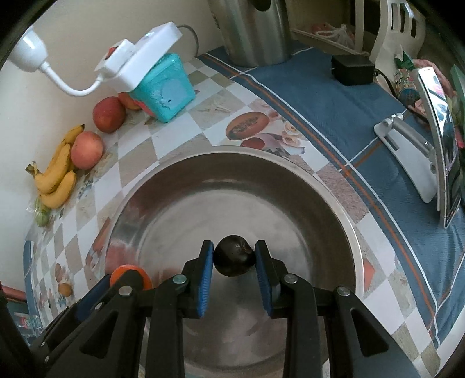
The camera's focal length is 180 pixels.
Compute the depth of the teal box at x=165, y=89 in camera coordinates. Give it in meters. 0.189
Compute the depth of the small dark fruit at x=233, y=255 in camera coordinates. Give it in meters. 0.109
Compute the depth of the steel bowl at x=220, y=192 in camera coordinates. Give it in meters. 0.165
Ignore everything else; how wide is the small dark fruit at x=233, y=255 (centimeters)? 2.7
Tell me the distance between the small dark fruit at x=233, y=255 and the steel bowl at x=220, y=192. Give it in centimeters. 7.0
